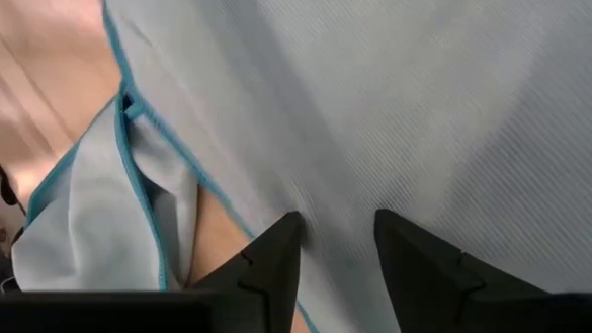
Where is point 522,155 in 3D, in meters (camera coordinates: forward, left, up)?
(0.072, -0.051, 0.003)

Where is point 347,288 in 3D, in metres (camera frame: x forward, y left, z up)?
(0.113, -0.018, -0.043)

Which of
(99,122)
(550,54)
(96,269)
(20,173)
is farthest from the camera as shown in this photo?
(20,173)

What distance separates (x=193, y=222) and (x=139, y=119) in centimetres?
5.1

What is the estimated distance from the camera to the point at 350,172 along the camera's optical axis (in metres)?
0.10

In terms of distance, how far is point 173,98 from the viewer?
0.13 metres

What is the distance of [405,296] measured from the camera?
82 mm

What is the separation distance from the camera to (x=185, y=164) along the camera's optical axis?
141 mm

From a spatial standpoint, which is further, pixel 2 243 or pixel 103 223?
pixel 2 243

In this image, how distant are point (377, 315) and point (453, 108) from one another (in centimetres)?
7.5

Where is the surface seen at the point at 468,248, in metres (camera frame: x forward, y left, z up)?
(0.086, -0.046, -0.022)

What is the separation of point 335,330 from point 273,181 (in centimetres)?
6.3

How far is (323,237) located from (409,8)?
0.236 ft

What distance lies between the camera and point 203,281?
6.3cm

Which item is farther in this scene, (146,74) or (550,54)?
(146,74)

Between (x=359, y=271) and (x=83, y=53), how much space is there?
0.16 metres

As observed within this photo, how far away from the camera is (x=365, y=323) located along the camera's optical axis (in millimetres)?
116

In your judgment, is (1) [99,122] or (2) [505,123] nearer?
(2) [505,123]

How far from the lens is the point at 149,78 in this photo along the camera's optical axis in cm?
13.3

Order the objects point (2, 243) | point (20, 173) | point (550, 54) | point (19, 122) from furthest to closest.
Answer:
1. point (2, 243)
2. point (20, 173)
3. point (19, 122)
4. point (550, 54)

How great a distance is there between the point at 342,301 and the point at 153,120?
0.11 m

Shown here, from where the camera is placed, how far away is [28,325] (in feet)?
0.12

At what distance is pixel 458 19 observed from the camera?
0.230 ft
